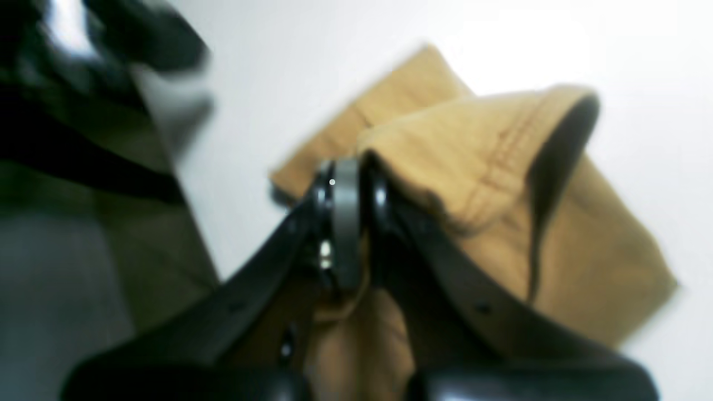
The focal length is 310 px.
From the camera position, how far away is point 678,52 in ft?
0.584

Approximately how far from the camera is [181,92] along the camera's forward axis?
296 millimetres

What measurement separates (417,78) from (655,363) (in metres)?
0.225

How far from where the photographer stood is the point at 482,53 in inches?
8.34

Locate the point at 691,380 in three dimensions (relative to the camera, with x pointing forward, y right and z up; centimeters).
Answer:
(16.3, 18.3, -9.8)

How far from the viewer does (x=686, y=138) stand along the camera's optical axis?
0.569 ft

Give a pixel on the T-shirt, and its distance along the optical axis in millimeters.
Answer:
(580, 244), 174 millimeters

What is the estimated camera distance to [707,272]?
0.541 feet

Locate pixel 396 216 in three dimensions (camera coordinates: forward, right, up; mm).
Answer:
(89, 11, -4)

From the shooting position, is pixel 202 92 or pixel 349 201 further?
pixel 202 92

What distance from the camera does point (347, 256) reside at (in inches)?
3.68

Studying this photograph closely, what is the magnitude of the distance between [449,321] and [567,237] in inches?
6.16

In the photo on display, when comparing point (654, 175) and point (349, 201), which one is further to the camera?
point (654, 175)

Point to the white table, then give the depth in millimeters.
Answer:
(311, 72), 253 millimeters

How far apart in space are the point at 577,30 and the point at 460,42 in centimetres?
7.2

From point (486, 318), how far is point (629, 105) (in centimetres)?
20.9

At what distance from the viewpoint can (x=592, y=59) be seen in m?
0.191

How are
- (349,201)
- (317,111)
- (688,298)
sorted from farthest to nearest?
(317,111) → (688,298) → (349,201)

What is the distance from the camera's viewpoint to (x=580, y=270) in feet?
0.566
